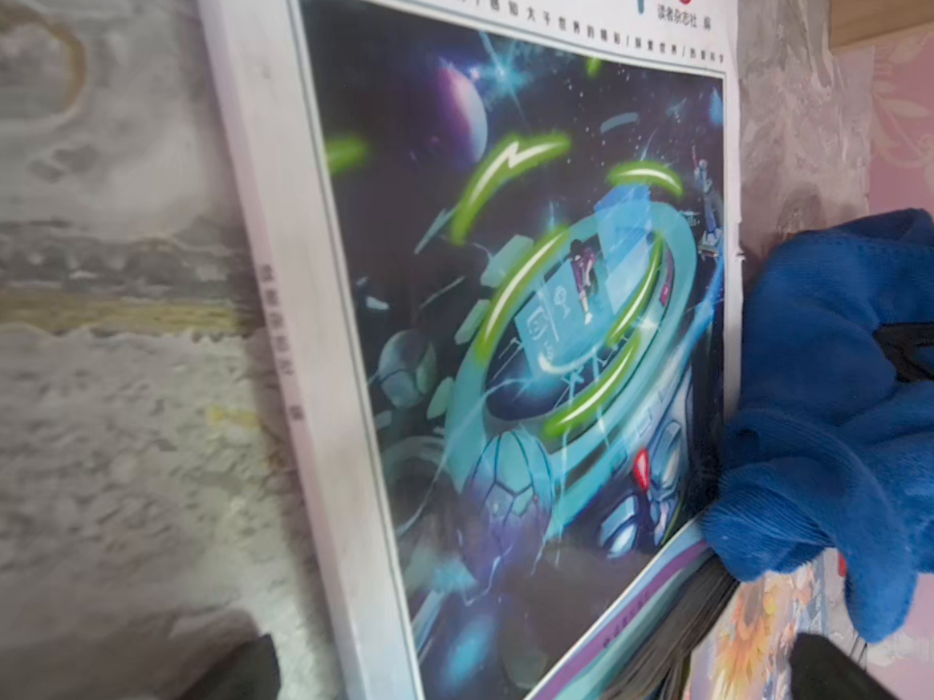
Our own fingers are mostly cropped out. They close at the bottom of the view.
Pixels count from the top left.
[INFO] the book at (471, 51) side relative to gripper (left/right): Left.
[INFO] sideways alignment to the cloth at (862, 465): 4.6 inches right.
[INFO] TCP to the book at (471, 51) along tool axis: 2.6 inches.
[INFO] lens-to-cloth distance: 7.6 inches.
[INFO] the book at (471, 51) vert. offset from the gripper axis, wrist cam: 3.6 inches up.
